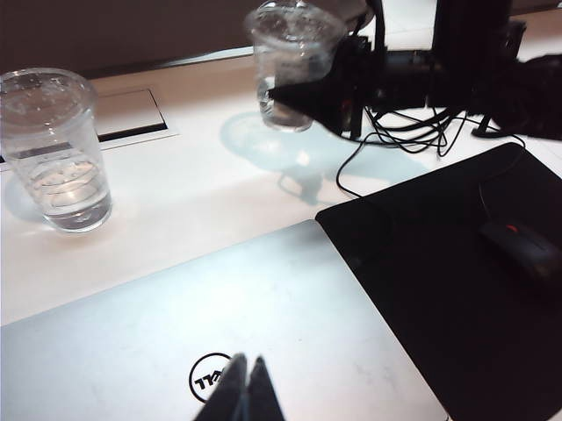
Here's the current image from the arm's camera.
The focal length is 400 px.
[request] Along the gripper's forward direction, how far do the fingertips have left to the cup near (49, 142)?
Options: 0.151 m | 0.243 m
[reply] 0.243 m
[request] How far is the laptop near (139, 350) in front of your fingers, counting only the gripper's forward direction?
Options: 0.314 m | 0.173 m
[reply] 0.173 m
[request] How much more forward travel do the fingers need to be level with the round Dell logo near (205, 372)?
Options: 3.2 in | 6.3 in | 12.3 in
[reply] 6.3 in
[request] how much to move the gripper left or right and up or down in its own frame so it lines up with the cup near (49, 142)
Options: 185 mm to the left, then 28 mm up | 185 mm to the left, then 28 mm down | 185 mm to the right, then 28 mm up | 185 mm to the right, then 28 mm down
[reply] 185 mm to the left, then 28 mm down
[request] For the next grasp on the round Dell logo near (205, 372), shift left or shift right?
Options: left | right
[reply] left
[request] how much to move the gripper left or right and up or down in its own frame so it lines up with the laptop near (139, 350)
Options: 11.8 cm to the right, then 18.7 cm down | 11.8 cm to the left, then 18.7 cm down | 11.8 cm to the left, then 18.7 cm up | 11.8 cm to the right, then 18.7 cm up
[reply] 11.8 cm to the left, then 18.7 cm down
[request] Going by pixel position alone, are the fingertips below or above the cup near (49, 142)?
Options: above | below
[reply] below
